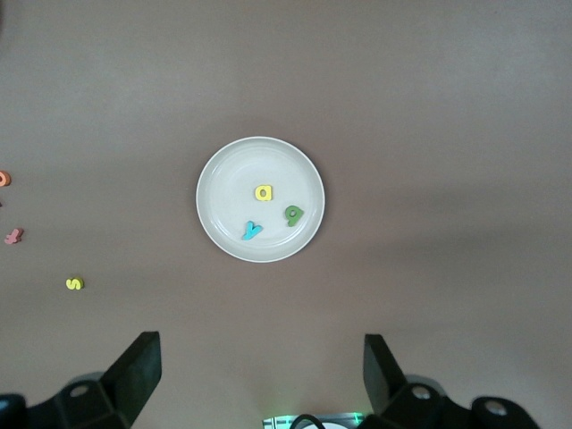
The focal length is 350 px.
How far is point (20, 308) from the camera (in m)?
0.620
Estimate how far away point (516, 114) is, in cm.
52.1
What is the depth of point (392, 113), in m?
0.524
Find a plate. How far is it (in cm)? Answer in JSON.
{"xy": [261, 198], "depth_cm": 55.0}
